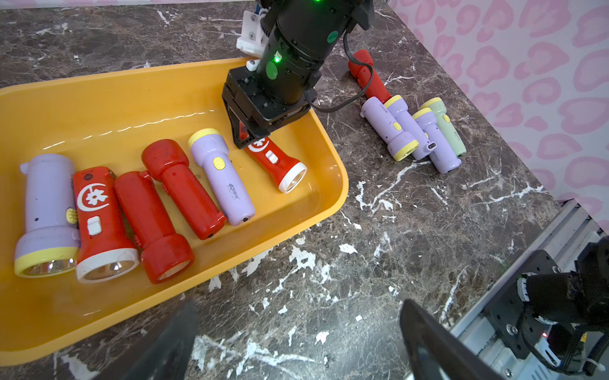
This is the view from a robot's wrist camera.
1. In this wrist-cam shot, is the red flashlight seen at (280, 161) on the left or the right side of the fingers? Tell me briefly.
Pretty sure it's left.
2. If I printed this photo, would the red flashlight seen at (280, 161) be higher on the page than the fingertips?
Yes.
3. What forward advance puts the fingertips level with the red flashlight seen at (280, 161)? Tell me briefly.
Roughly 8.3 inches.
